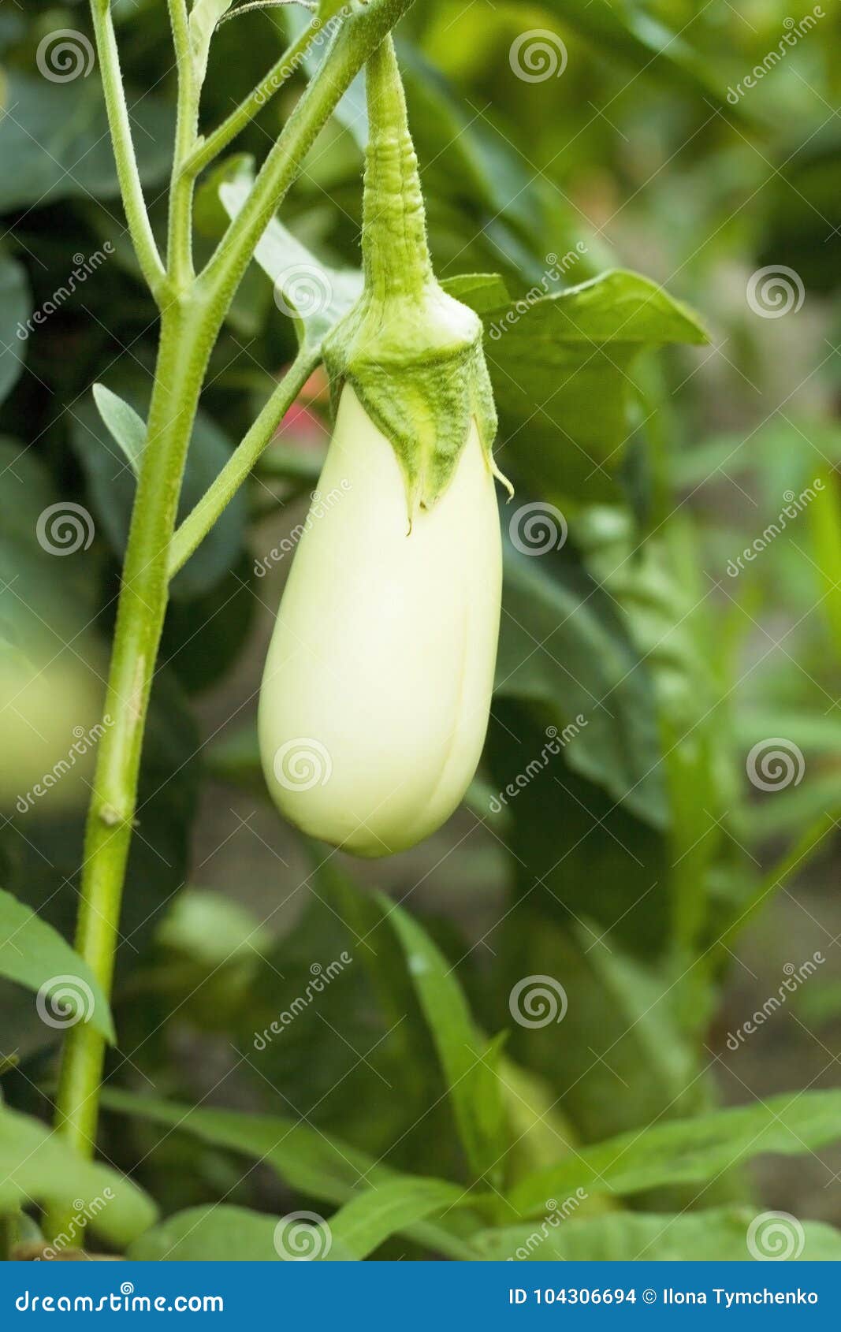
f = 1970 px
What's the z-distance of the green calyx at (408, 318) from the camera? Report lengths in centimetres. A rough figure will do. approx. 53 cm
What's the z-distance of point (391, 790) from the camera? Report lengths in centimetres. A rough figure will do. approx. 52 cm
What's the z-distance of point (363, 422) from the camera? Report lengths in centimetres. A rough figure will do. approx. 53 cm
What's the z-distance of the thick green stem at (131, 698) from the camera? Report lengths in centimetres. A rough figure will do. approx. 56 cm
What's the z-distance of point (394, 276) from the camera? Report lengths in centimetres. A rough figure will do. approx. 53 cm
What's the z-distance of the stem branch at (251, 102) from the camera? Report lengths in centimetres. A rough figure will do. approx. 53 cm
